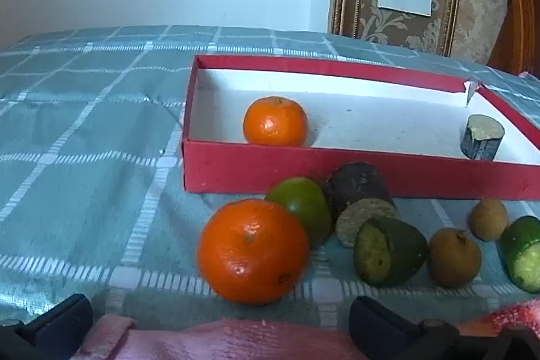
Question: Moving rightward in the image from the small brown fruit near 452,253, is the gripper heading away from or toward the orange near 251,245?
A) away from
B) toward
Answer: A

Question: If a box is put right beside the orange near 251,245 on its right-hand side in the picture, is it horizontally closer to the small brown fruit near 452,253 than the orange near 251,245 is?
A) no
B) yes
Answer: B

